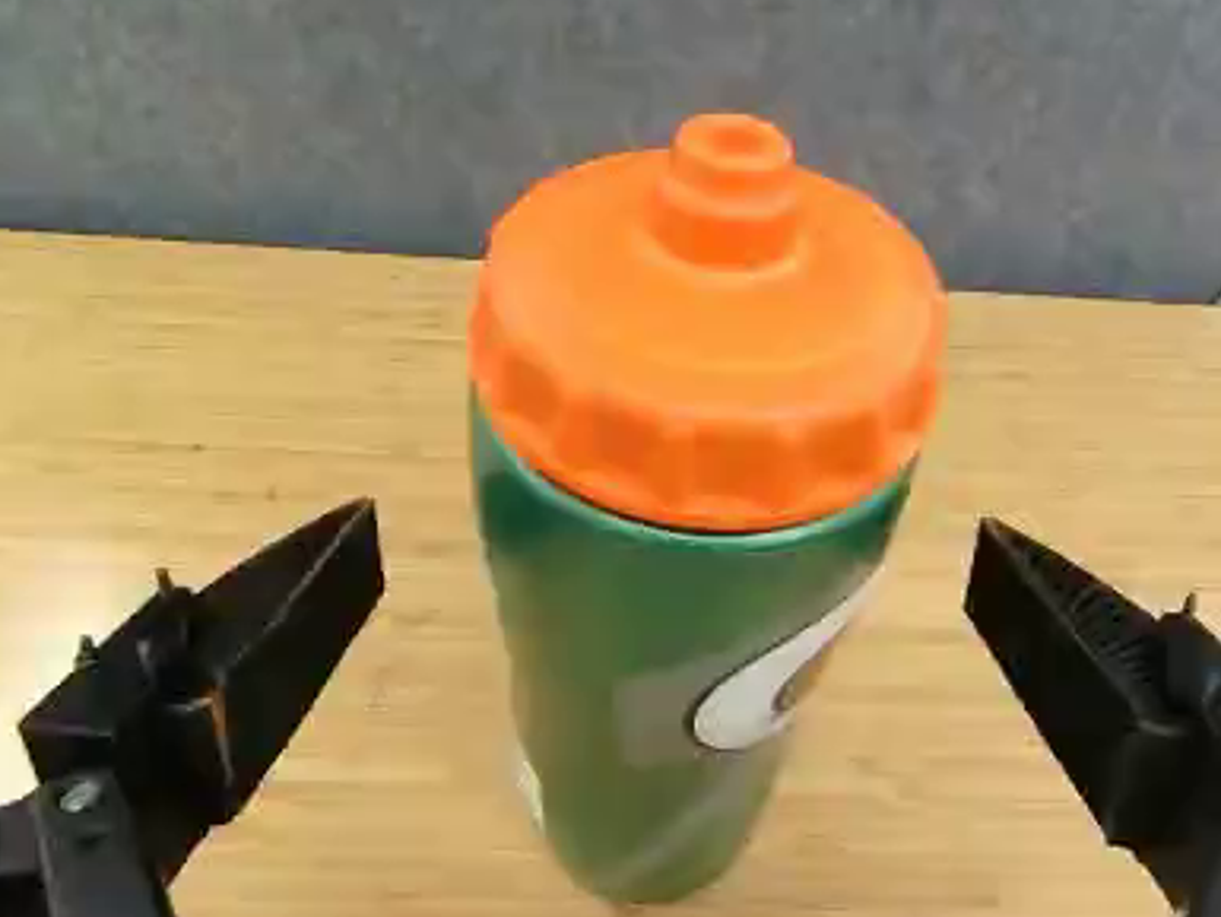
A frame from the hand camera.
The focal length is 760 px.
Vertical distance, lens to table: 10.3 inches
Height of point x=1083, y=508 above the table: 0.0 inches
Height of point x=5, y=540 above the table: 0.0 inches
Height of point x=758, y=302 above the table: 8.0 inches
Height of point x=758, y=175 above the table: 8.5 inches
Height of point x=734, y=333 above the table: 8.0 inches
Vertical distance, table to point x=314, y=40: 4.3 inches
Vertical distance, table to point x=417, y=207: 0.6 inches
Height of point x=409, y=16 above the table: 4.9 inches
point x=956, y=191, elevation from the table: 1.9 inches
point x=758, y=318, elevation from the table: 8.0 inches
